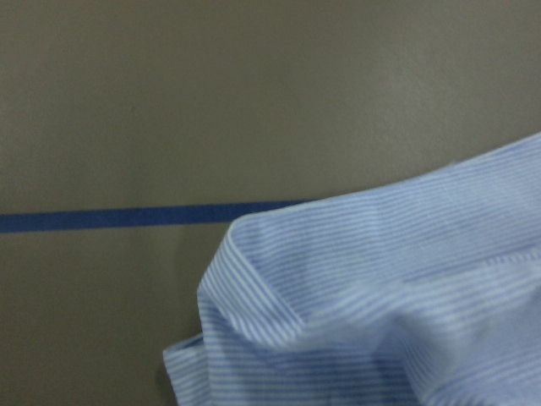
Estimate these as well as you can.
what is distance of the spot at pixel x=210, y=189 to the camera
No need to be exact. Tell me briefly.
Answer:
The spot at pixel x=210, y=189 sits 200 mm from the camera.
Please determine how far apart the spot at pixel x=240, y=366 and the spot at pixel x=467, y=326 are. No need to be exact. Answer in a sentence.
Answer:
The distance separating the spot at pixel x=240, y=366 and the spot at pixel x=467, y=326 is roughly 93 mm.
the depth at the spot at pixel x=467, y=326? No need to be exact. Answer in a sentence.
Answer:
Measured from the camera, the spot at pixel x=467, y=326 is 158 mm away.
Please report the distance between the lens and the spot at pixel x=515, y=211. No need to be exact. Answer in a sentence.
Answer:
From where the picture was taken, the spot at pixel x=515, y=211 is about 182 mm away.
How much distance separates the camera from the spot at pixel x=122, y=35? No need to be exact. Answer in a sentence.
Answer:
The spot at pixel x=122, y=35 lies at roughly 236 mm from the camera.
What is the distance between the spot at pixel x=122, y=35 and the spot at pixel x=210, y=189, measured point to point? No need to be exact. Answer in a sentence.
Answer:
The 3D distance between the spot at pixel x=122, y=35 and the spot at pixel x=210, y=189 comes to 116 mm.
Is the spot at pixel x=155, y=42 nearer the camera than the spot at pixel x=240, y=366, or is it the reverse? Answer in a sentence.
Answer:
In the comparison between the spot at pixel x=155, y=42 and the spot at pixel x=240, y=366, the closer to the camera is the spot at pixel x=240, y=366.
